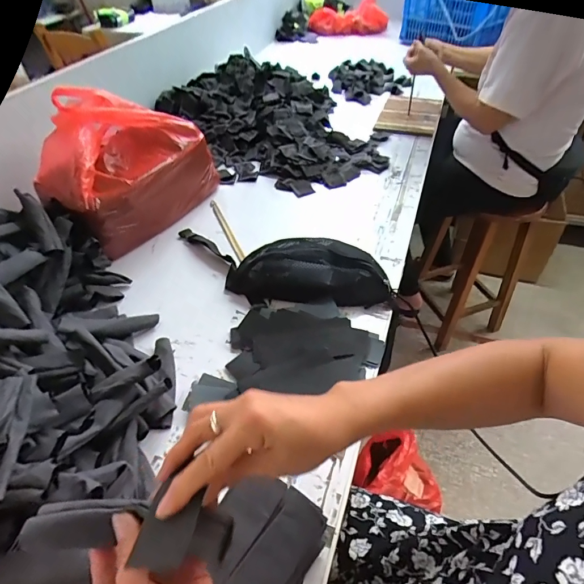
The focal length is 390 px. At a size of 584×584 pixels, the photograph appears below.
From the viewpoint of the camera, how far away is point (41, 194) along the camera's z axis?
760mm

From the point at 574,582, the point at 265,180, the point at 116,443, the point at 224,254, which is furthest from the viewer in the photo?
the point at 265,180

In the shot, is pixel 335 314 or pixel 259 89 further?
pixel 259 89

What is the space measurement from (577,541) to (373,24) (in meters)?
2.333

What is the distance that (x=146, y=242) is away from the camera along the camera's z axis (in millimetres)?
863

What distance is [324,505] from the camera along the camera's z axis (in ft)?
1.589

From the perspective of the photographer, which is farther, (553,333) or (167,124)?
(553,333)

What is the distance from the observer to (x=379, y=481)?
991 mm

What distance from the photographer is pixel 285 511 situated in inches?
16.41

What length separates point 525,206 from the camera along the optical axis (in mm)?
1140

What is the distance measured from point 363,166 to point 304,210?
22.5 centimetres

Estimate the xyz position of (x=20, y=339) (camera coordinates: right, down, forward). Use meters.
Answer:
(-0.374, 0.065, 0.542)

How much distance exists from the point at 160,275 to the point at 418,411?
0.609 meters

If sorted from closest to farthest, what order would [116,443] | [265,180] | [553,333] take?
[116,443] < [265,180] < [553,333]

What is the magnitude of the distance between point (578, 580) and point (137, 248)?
84.4 cm

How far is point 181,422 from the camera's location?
568 mm

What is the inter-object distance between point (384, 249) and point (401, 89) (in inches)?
33.77

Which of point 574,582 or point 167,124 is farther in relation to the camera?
point 167,124

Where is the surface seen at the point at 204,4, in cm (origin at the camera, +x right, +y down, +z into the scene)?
(-52.2, -171.3, 234.8)

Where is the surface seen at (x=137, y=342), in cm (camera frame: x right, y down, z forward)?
(-26.4, 8.6, 67.3)

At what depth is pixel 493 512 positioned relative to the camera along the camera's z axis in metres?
1.168

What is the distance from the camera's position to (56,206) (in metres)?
0.748

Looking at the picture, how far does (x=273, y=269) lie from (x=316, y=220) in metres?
0.257
